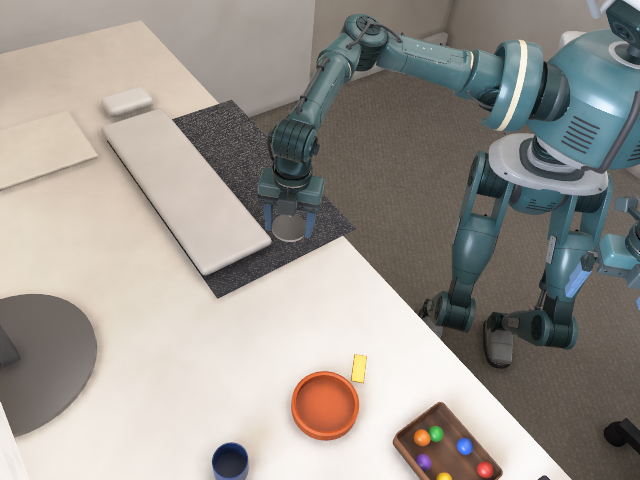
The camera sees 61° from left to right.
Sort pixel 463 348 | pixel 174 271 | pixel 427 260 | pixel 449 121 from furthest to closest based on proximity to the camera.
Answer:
1. pixel 449 121
2. pixel 427 260
3. pixel 463 348
4. pixel 174 271

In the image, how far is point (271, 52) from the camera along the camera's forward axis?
8.428 feet

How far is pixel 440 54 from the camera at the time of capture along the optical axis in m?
1.063

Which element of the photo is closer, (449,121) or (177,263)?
(177,263)

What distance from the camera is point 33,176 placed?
4.388ft

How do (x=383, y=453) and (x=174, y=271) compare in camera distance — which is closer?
(x=383, y=453)

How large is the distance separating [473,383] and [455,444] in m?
0.136

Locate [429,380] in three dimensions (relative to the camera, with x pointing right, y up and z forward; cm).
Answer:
(21.7, -27.8, 108.0)

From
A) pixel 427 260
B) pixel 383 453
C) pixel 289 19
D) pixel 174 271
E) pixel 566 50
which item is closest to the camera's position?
pixel 383 453

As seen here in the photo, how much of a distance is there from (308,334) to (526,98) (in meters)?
0.632

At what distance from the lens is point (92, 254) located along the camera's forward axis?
1.212m

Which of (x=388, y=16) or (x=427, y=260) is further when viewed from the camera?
(x=388, y=16)

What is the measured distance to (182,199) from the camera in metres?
1.305

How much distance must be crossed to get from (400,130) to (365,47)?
5.995 ft

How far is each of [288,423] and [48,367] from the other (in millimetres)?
458

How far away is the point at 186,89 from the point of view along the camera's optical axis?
1636 mm

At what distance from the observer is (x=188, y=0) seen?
2.146 meters

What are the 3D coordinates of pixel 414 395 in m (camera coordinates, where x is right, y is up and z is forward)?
(0.183, -0.301, 1.057)

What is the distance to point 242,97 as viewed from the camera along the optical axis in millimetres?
2647

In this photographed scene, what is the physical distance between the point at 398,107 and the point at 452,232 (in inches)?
35.16

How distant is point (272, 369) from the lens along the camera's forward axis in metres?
1.068

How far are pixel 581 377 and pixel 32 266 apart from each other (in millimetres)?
1792

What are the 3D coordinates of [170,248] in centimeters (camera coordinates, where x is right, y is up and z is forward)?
(-34.0, -1.9, 124.1)
